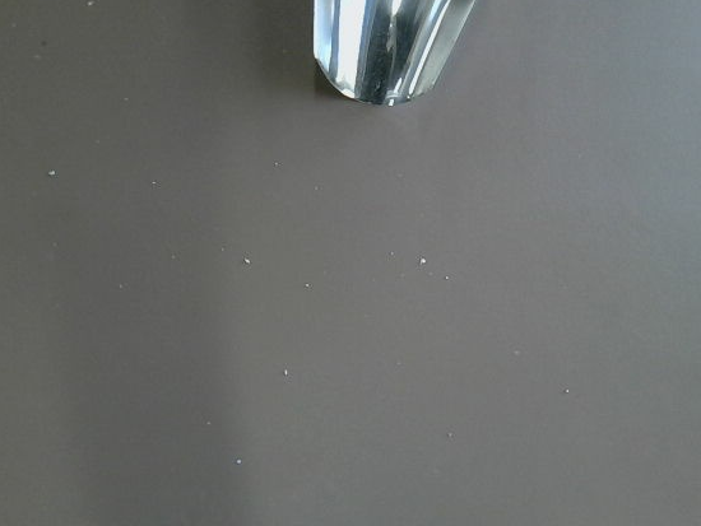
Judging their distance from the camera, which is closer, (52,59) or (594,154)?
(52,59)

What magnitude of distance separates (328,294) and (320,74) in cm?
12.8

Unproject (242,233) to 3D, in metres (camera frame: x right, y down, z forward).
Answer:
(-0.062, -0.017, 0.342)

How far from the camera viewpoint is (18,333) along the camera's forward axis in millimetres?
340

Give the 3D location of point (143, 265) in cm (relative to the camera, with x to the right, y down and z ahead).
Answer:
(-11.8, 0.1, 34.0)

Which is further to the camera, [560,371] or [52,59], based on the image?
[560,371]

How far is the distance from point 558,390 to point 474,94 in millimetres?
187

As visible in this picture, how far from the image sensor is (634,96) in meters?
0.348

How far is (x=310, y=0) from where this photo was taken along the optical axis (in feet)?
1.091

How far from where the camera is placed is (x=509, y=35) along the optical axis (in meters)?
0.341

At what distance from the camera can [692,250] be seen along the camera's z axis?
35.9 cm

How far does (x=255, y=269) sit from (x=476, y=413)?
15.9cm

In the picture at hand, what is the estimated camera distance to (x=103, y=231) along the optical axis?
337 mm

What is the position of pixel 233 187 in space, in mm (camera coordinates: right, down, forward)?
(-67, -43, 339)

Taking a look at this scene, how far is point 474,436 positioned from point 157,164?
247 millimetres

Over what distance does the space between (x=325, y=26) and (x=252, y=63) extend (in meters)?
0.049

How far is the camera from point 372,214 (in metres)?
0.345

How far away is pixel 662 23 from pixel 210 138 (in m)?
0.277

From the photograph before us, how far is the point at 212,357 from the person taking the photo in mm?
347

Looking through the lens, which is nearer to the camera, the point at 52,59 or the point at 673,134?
the point at 52,59

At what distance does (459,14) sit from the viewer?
1.031ft
